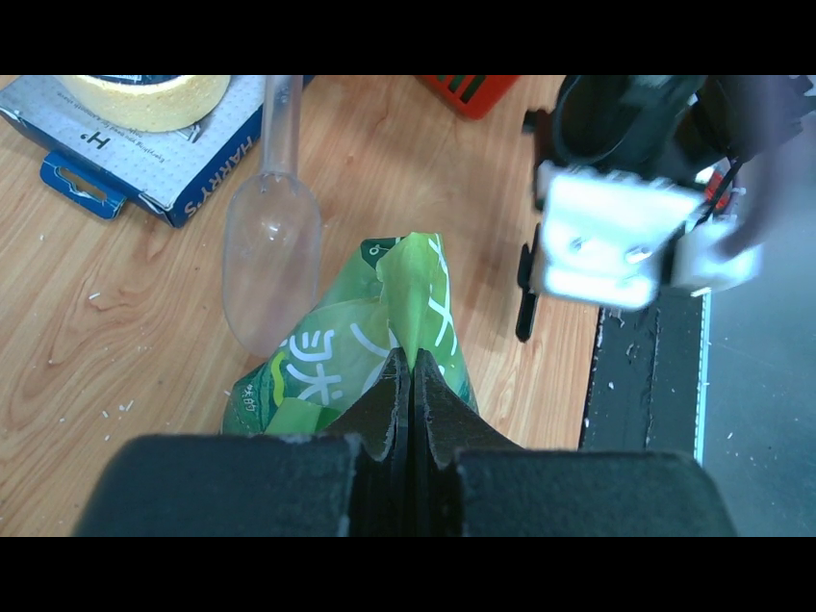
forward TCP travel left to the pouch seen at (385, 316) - 16 mm
